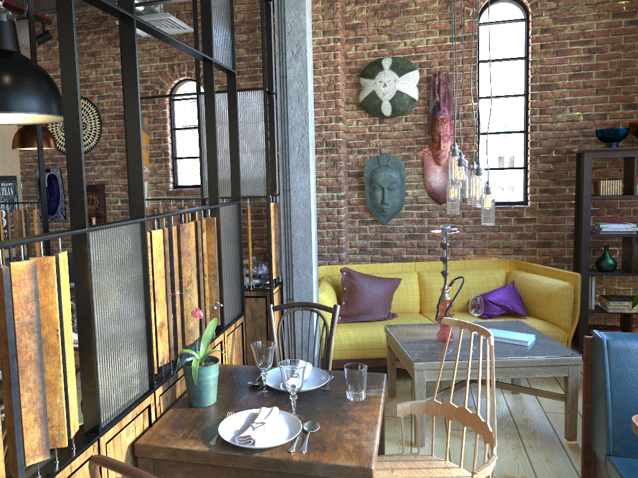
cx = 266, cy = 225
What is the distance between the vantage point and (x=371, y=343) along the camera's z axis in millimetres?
3998

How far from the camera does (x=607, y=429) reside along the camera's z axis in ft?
7.40

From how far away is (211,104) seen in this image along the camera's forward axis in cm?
251

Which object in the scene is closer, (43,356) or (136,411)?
(43,356)

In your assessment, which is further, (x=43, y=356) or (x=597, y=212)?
(x=597, y=212)

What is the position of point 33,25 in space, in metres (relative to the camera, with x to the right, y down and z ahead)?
(-1.60, -1.37, 3.76)

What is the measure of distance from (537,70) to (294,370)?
3898mm

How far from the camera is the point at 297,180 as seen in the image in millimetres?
3618

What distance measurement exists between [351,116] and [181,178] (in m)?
1.81

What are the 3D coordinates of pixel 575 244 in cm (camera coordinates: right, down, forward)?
(253, 16, 450)

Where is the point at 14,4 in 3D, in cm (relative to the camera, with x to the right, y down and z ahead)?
(-237, -206, 513)

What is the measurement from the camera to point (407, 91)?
15.5ft

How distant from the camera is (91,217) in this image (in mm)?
5640

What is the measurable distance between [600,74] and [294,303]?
345 cm

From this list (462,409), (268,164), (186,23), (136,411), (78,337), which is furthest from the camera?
(186,23)

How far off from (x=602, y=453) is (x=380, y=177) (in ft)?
9.56

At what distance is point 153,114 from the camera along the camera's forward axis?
5.47m

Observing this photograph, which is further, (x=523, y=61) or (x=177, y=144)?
(x=177, y=144)

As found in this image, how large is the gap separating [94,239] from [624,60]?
15.0 feet

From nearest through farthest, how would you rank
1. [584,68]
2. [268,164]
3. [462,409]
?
[462,409] < [268,164] < [584,68]

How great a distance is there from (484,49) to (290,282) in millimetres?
2783

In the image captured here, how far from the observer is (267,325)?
11.5 ft

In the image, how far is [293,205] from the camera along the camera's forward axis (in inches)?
143
